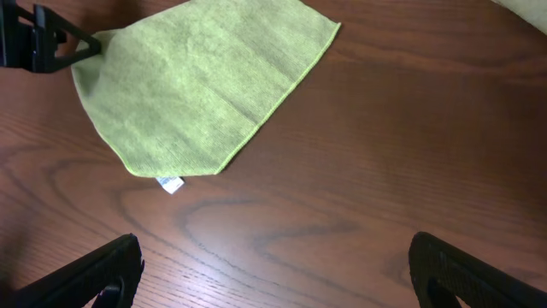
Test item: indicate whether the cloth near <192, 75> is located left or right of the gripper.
left
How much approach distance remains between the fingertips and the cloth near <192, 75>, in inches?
about 11.3 inches
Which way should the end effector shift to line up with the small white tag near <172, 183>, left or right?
left
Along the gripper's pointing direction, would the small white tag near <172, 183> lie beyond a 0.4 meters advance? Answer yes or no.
no
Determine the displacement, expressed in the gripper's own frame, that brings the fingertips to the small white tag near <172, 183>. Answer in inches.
4.8 inches left, 4.0 inches down, 8.5 inches forward
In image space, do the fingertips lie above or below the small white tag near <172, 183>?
below
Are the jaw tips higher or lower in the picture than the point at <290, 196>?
lower
